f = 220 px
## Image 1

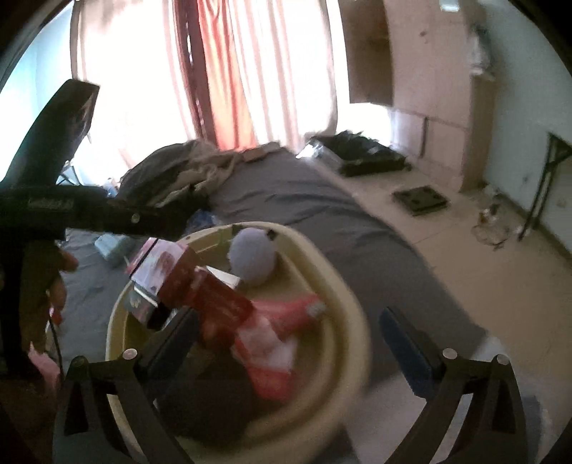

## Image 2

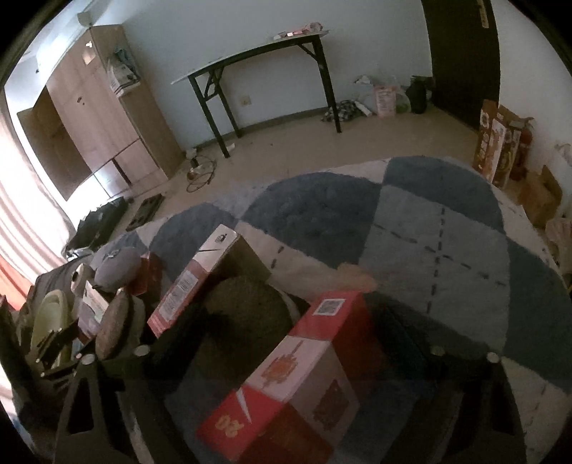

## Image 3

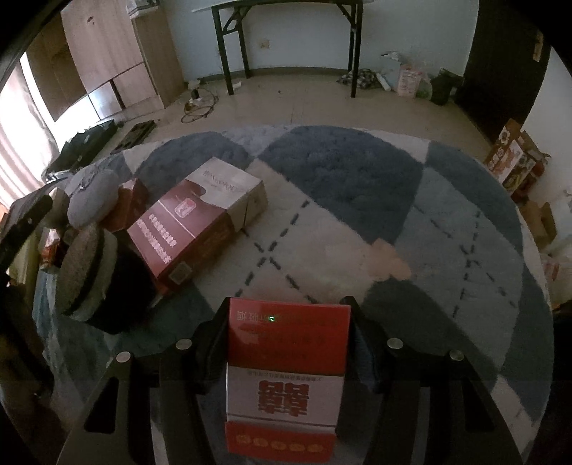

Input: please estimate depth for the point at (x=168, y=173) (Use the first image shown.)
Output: 16 in
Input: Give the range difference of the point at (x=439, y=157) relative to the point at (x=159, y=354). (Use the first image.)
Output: 46 in
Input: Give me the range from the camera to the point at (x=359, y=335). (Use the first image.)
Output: 6 in
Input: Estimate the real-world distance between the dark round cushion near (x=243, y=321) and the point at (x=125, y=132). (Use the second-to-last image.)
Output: 75 in
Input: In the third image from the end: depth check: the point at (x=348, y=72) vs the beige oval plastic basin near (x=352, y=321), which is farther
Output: the point at (x=348, y=72)
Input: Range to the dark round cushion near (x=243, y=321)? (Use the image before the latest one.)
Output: 4 in
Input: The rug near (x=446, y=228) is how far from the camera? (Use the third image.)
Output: 5 in
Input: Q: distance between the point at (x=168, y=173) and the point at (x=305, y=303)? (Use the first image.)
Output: 15 in
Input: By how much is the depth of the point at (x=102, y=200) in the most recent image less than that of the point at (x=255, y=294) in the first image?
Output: 4 in
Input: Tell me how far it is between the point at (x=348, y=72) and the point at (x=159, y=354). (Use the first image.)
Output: 79 in
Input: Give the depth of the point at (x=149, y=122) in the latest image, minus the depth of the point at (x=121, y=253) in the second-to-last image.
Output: 37 in
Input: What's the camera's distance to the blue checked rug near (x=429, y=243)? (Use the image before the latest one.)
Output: 6 in
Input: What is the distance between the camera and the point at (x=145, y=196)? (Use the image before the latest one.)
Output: 63 in
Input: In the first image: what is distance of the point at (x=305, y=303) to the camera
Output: 7 in
